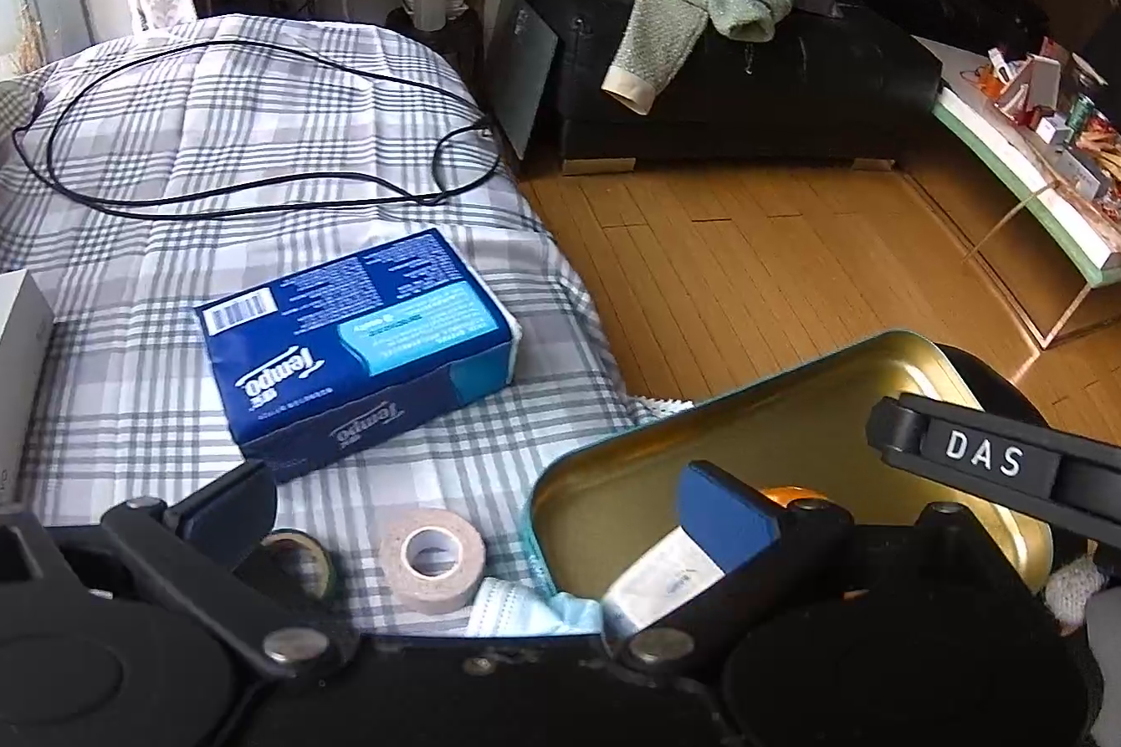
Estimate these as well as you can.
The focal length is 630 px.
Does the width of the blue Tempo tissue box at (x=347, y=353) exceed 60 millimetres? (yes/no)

Yes

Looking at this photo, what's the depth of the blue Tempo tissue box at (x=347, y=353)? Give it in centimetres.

About 31.0 centimetres from the camera.

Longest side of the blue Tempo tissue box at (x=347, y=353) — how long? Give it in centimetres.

15.4 centimetres or so.

